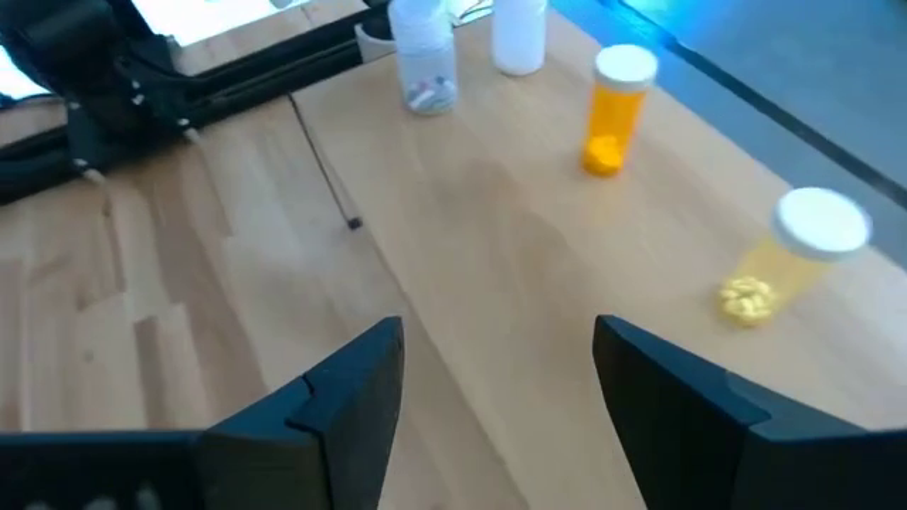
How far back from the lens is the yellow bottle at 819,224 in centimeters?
15cm from the camera.
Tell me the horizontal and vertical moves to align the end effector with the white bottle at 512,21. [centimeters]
Move 2cm to the right and 9cm up to align with the white bottle at 512,21.
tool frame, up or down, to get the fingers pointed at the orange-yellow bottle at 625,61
In gripper coordinates, the vertical direction toward the orange-yellow bottle at 625,61 is up.
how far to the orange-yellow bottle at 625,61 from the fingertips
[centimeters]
Estimated at 15cm.
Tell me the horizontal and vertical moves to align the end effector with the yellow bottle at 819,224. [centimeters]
11cm to the right and 1cm up, roughly.
